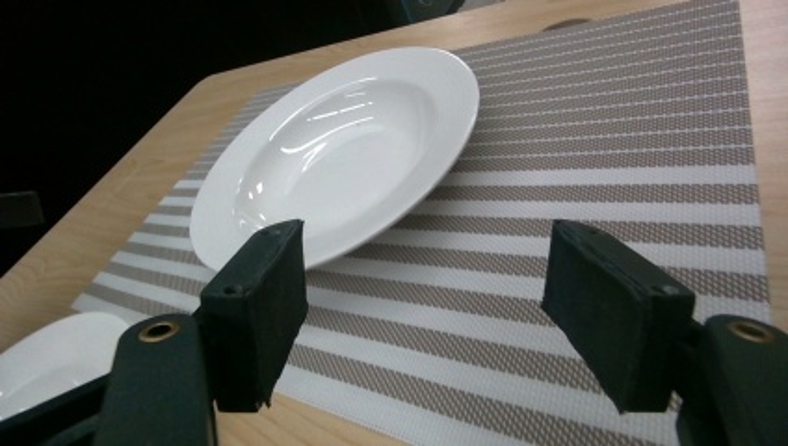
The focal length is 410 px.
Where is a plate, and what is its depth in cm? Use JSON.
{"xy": [341, 157], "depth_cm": 30.9}
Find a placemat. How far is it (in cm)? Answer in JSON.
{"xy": [433, 357], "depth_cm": 18.0}
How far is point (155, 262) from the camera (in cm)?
33.9
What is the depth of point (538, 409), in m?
0.149
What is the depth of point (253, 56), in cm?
141.1
